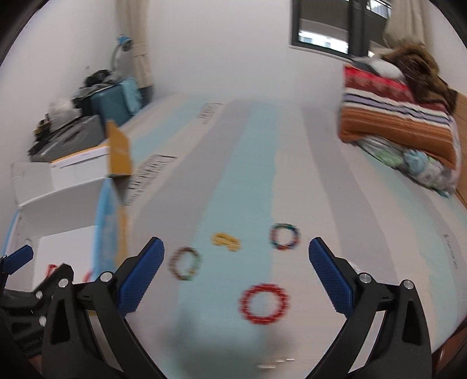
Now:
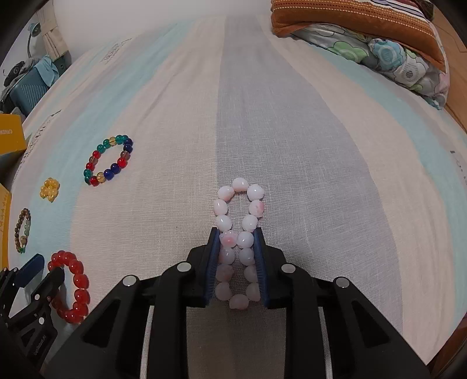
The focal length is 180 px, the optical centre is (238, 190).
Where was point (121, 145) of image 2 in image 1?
[291, 230]
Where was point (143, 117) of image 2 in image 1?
[294, 213]
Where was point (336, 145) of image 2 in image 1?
[378, 243]
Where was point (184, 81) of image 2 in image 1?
[305, 189]
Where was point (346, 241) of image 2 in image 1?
[380, 279]
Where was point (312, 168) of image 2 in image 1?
[370, 253]
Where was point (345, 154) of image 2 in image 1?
[382, 247]
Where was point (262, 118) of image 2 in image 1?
[352, 228]
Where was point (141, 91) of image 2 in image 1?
[277, 186]
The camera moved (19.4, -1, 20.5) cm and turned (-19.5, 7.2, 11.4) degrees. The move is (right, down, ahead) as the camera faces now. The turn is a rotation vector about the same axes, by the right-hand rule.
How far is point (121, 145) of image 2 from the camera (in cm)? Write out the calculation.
In image 1: (291, 230)
Lens distortion: too large to triangulate
Depth ≈ 16.6 cm
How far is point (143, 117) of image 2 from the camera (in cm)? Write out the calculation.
In image 1: (294, 213)
Lens distortion: too large to triangulate
Depth ≈ 19.4 cm
